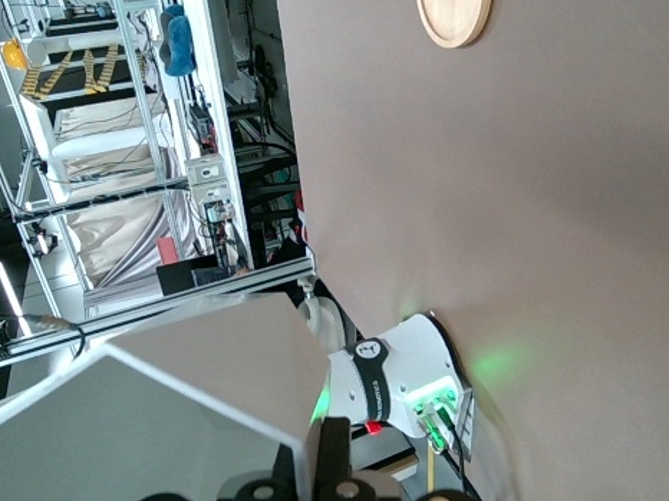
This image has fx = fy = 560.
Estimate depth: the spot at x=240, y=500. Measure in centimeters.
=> Approx. 11.7 cm
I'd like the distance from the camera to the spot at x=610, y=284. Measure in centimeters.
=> Approx. 49.7 cm
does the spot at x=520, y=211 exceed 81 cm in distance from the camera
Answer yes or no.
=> No
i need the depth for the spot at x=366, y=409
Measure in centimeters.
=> Approx. 81.1 cm
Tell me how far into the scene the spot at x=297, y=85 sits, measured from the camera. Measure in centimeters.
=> Approx. 123.4 cm
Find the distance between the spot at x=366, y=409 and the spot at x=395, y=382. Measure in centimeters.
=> Approx. 5.8 cm
